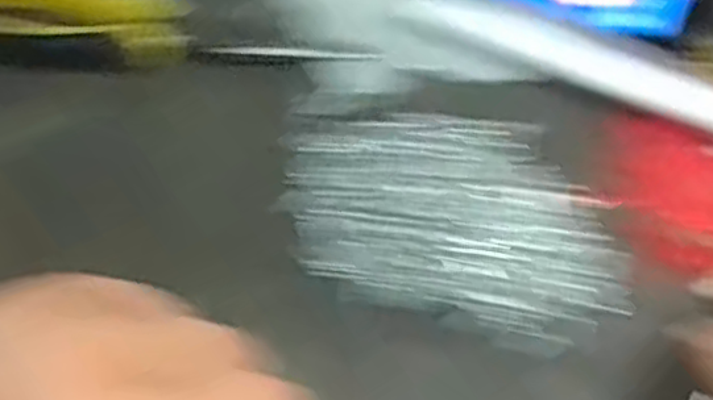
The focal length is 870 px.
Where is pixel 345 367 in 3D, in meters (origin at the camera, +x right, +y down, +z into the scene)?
(-0.004, 0.066, 0.336)

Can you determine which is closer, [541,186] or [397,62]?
[541,186]

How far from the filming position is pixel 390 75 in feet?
1.336

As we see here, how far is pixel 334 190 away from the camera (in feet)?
1.227

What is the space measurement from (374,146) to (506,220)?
0.219 feet

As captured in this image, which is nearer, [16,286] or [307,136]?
[16,286]

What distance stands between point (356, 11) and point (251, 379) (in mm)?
250

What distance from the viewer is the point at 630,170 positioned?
38.4 centimetres

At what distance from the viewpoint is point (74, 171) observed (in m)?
0.445

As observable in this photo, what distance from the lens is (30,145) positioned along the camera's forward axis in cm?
43.6

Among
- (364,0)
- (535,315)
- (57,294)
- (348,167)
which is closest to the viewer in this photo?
(57,294)

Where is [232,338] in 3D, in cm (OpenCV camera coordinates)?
(-3.0, 3.4, 21.2)

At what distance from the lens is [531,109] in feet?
1.308

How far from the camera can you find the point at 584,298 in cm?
34.4

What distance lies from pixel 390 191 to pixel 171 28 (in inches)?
5.03

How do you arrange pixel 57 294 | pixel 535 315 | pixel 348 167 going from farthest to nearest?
pixel 348 167 → pixel 535 315 → pixel 57 294

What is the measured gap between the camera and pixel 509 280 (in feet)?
1.144

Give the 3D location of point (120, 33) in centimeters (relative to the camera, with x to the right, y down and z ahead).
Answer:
(-10.7, -7.5, 39.8)

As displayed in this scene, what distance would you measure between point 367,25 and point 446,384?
17.7cm

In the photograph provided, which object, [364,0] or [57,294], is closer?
[57,294]

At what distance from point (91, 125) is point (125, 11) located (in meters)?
0.056

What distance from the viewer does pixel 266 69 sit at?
417 millimetres

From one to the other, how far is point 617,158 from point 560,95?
4.1 cm
